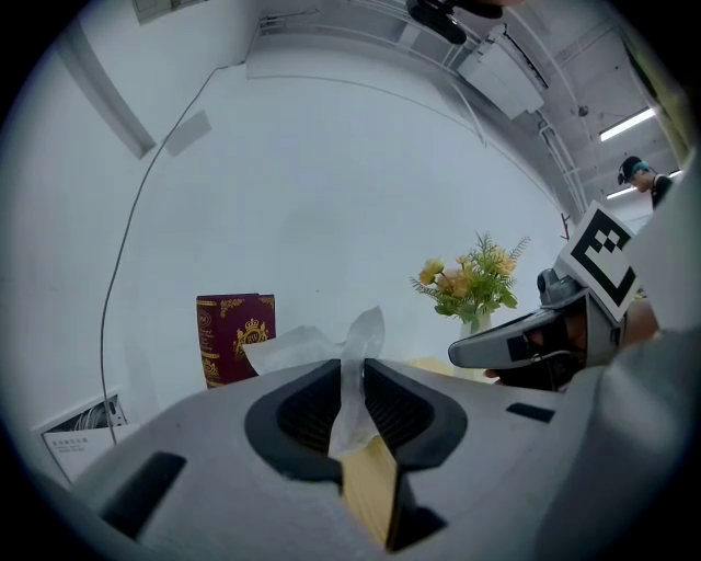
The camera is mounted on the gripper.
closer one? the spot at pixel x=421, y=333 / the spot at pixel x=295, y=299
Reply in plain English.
Comparing the spot at pixel x=421, y=333 and the spot at pixel x=295, y=299, the smaller distance from the camera belongs to the spot at pixel x=295, y=299.
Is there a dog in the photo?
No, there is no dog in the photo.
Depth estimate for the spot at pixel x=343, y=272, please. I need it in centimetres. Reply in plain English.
The spot at pixel x=343, y=272 sits 47.1 centimeters from the camera.
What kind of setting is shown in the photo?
It is an indoor room with a plain white wall and ceiling lights.
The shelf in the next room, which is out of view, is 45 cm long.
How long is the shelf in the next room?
45 cm
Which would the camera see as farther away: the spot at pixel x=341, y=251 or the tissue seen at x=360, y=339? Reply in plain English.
Out of the spot at pixel x=341, y=251 and the tissue seen at x=360, y=339, the one further from the camera is the spot at pixel x=341, y=251.
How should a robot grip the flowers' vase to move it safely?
Gently and upright
